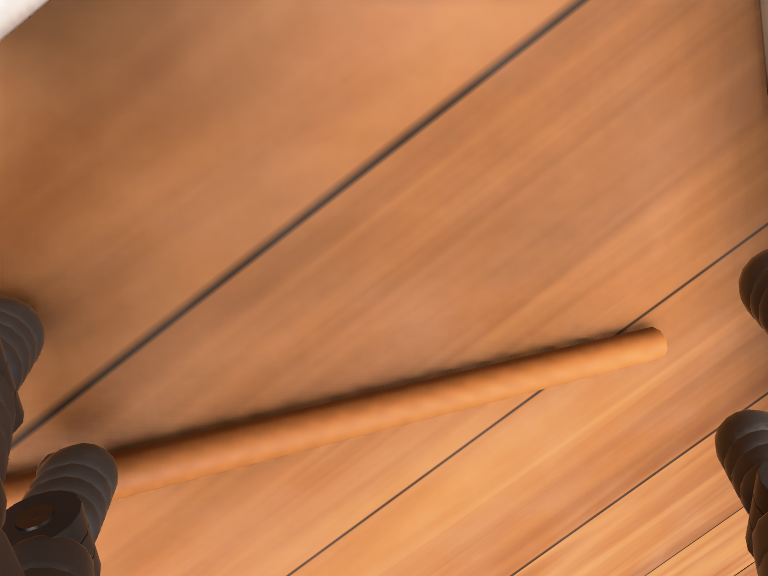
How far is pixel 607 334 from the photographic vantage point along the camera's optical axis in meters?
0.222

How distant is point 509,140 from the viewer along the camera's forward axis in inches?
6.17

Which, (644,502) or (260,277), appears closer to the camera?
(260,277)

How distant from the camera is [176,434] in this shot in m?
0.172

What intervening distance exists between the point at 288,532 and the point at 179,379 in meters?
0.086

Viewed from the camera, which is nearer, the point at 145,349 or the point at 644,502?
the point at 145,349

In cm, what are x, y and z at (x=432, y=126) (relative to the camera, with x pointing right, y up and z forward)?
(1.1, 3.7, 14.6)

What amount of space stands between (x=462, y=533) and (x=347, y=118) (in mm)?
196

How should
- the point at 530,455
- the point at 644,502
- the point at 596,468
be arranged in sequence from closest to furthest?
the point at 530,455, the point at 596,468, the point at 644,502

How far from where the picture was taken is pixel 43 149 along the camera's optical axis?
11.7cm

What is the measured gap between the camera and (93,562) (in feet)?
0.386

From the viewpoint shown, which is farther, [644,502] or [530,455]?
[644,502]

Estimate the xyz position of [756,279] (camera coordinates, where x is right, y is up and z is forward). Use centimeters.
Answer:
(7.0, 0.2, 11.8)

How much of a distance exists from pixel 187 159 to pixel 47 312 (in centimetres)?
4.6

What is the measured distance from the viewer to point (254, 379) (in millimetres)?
171

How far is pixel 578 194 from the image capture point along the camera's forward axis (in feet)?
0.580

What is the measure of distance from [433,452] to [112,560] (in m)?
0.107

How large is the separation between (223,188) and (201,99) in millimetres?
20

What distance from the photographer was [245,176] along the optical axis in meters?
0.136

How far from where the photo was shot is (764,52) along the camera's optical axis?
0.559ft

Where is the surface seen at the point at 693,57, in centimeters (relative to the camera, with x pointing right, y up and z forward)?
(8.0, 6.0, 16.4)

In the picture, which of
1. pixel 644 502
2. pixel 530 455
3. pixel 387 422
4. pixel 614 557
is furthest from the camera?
pixel 614 557

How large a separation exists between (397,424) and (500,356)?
0.043m
